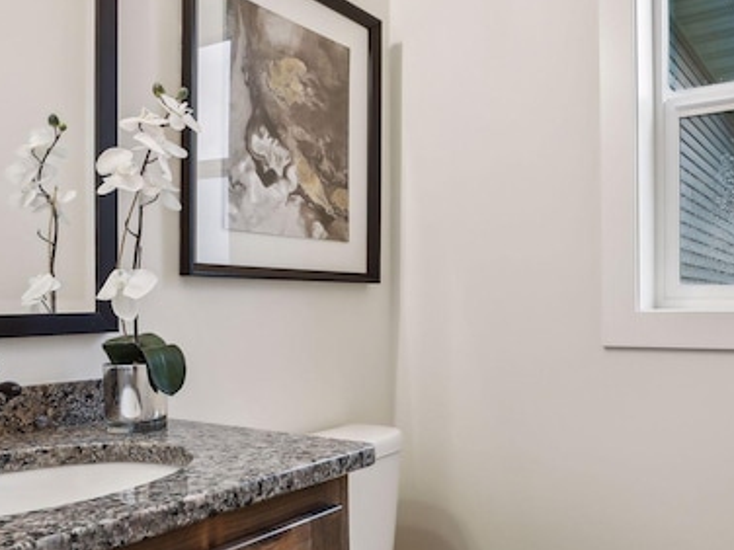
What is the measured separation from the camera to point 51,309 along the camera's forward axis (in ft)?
3.98

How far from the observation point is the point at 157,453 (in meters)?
1.06

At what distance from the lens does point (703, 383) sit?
149cm

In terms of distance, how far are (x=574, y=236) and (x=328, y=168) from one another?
2.08 feet

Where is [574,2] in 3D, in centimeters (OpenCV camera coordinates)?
(51, -66, 171)

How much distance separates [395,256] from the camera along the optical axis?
200 cm

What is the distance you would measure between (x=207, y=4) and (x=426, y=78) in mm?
671

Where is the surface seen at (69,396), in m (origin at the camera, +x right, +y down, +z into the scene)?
(-0.50, 0.21, 1.21)

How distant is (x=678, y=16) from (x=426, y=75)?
2.17ft

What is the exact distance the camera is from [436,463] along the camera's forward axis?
6.20 ft

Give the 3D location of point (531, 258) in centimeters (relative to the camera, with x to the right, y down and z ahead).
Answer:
(42, -4, 174)

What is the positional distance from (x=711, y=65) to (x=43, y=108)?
4.75ft

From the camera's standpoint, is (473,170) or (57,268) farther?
(473,170)

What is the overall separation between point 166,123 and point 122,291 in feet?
0.95

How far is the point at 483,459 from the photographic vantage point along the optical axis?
5.92 feet

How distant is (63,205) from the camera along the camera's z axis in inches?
48.9

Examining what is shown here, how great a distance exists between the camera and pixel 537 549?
170 cm

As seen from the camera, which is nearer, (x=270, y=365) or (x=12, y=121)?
(x=12, y=121)

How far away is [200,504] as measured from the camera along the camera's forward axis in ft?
2.57

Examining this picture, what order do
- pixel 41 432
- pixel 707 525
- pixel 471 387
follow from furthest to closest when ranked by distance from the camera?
1. pixel 471 387
2. pixel 707 525
3. pixel 41 432

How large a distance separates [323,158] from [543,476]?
973mm

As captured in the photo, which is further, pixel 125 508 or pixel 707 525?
pixel 707 525

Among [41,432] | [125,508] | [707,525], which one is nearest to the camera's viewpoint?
[125,508]
